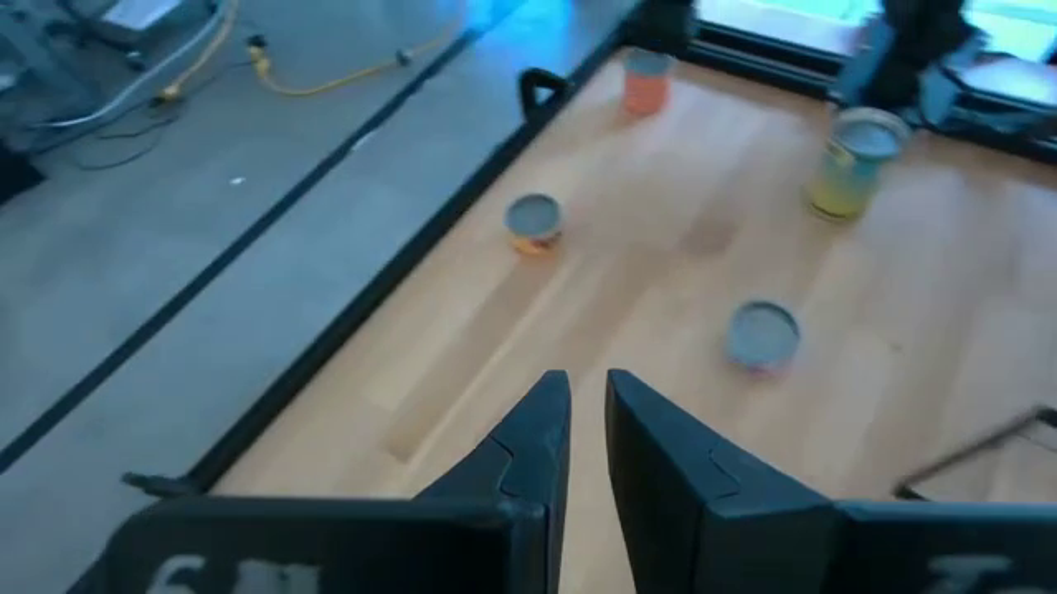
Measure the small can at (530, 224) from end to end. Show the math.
Real size ≈ 6.1 cm
Opposite edges: (506, 224), (560, 224)
Apparent size = 560 - 506 = 54 px
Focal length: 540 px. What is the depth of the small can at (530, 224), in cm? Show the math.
Depth = focal length × real size / apparent size = 540 × 6.1 / 54 = 61.0 cm
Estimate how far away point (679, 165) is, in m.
0.658
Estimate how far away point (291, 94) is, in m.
2.349
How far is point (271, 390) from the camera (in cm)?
54.3
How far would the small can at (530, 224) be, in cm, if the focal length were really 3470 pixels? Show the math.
Depth = focal length × real size / apparent size = 3470 × 6.1 / 54 = 392.0 cm
